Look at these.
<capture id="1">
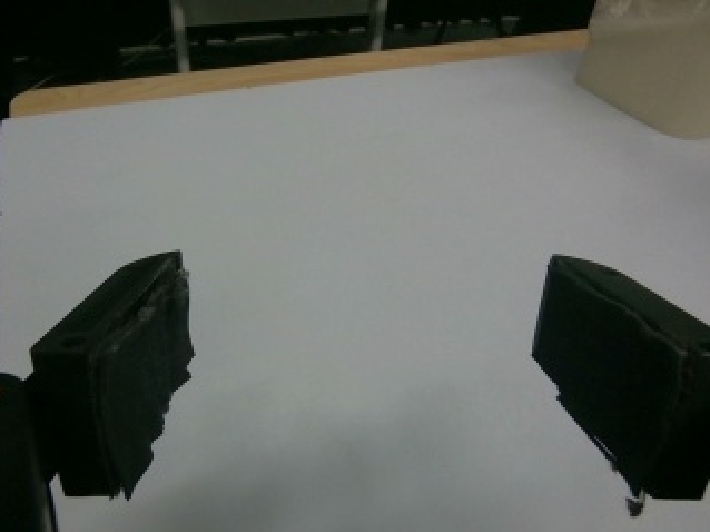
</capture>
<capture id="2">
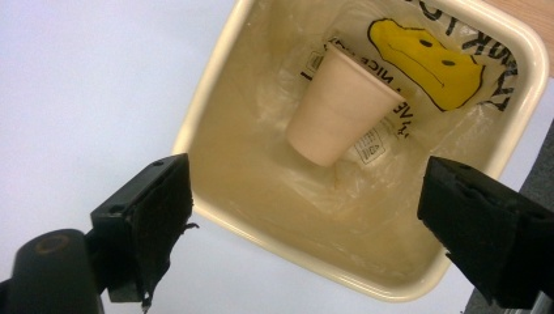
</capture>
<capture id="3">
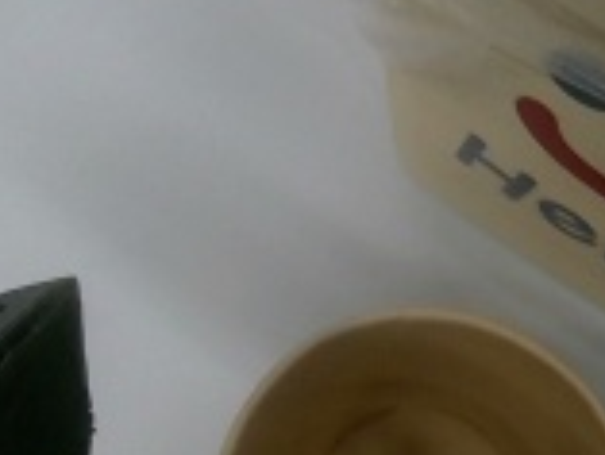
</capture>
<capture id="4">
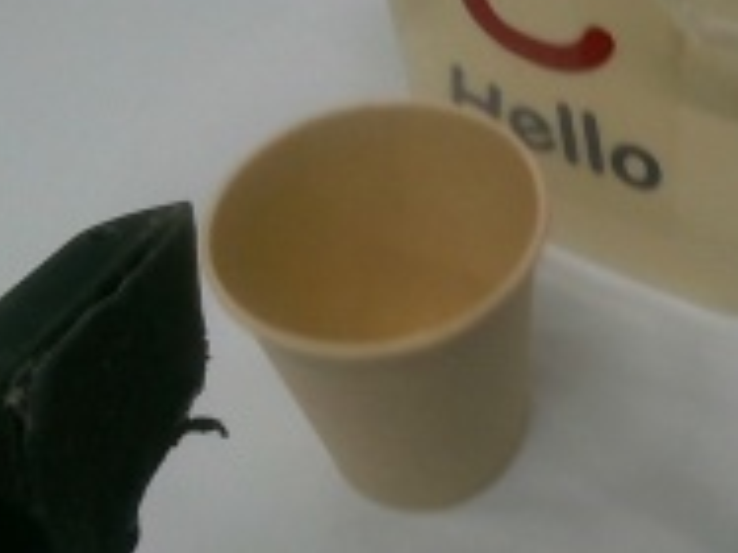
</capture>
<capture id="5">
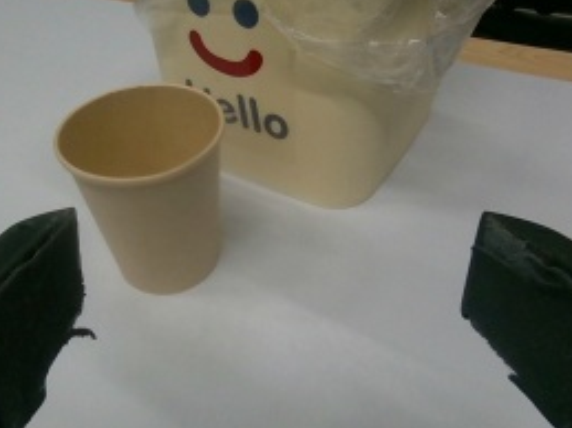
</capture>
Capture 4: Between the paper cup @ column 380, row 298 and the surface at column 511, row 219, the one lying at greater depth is the paper cup @ column 380, row 298.
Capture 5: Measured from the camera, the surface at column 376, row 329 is 22.2 cm away.
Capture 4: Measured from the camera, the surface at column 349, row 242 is 22.6 cm away.
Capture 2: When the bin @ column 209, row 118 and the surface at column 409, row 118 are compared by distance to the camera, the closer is the bin @ column 209, row 118.
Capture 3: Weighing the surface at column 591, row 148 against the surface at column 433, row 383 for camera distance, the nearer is the surface at column 591, row 148.
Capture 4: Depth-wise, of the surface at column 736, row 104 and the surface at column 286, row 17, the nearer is the surface at column 736, row 104.
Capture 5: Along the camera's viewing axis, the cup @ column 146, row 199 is 17.9 cm out.
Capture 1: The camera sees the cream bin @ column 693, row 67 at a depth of 40.9 cm.
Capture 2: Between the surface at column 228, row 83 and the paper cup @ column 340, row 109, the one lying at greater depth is the paper cup @ column 340, row 109.
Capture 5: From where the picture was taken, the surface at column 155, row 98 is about 22.6 cm away.
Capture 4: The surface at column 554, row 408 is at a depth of 23.3 cm.
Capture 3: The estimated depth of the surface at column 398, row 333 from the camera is 15.3 cm.
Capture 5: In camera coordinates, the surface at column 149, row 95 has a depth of 22.5 cm.
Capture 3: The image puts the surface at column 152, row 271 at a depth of 23.8 cm.
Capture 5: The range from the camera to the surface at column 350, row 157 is 25.3 cm.
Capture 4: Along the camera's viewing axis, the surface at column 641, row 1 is 18.1 cm out.
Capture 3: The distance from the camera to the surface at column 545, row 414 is 16.5 cm.
